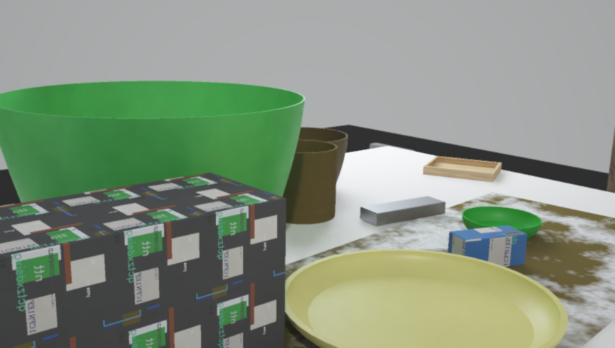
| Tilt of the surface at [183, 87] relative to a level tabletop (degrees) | 83 |
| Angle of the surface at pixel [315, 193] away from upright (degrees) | 0 |
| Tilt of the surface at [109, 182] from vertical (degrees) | 13 |
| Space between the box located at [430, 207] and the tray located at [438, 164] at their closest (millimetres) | 160 |
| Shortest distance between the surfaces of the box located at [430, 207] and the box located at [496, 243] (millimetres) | 111 |
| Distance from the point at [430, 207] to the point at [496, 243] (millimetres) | 154 |
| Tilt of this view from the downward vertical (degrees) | 77 |
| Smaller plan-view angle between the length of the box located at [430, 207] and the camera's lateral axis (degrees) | 32 |
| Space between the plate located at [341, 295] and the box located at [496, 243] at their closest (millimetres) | 14 |
